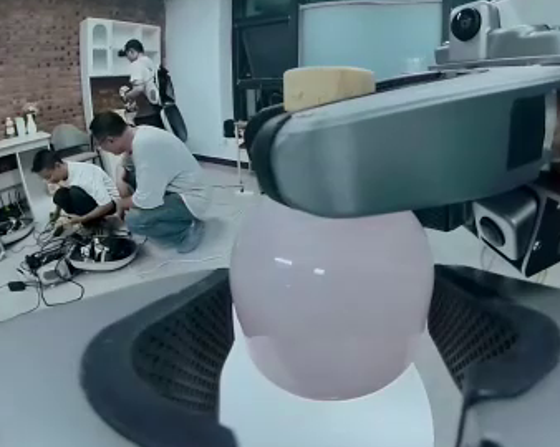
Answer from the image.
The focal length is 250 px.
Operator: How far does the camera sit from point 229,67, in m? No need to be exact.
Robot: Maybe 2.82 m.
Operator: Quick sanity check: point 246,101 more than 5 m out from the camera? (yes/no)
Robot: No.
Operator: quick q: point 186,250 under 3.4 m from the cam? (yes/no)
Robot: Yes.
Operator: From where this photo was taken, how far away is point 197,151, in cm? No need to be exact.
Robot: The depth is 348 cm.
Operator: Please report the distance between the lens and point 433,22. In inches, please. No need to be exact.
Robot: 62 in, roughly.
